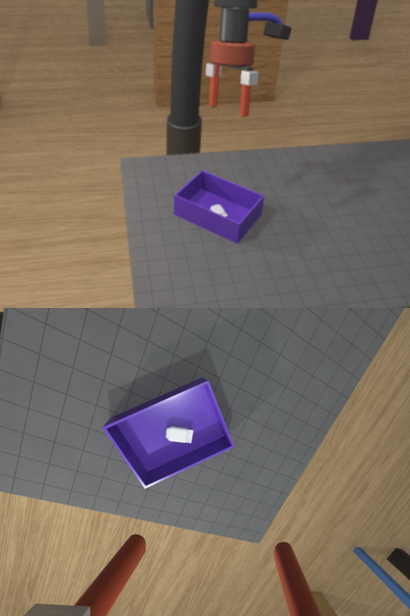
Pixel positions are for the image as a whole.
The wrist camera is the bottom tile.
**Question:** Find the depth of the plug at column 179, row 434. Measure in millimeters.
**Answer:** 354 millimeters

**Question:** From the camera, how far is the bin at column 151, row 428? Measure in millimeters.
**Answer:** 362 millimeters

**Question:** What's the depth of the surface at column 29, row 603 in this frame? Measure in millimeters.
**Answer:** 1451 millimeters

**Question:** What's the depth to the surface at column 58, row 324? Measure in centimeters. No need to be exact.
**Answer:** 30 centimeters

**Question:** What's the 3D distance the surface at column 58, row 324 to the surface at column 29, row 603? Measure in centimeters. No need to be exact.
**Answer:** 175 centimeters

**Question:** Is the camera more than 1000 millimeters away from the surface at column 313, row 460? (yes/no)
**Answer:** Yes

